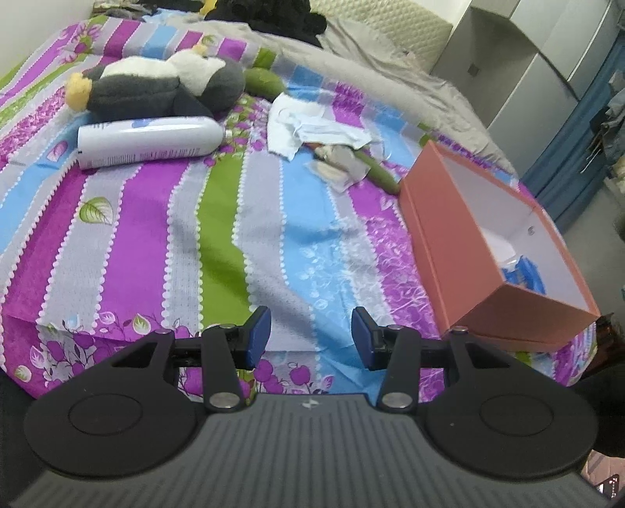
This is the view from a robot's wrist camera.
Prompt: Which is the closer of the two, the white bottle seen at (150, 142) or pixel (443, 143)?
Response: white bottle seen at (150, 142)

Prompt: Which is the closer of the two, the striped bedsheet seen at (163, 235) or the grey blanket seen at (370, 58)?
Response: striped bedsheet

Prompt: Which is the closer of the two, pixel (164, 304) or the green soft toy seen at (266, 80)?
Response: pixel (164, 304)

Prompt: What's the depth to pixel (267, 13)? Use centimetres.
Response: 81.1

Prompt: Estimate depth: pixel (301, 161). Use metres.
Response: 0.469

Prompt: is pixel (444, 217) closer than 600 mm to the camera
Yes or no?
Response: yes

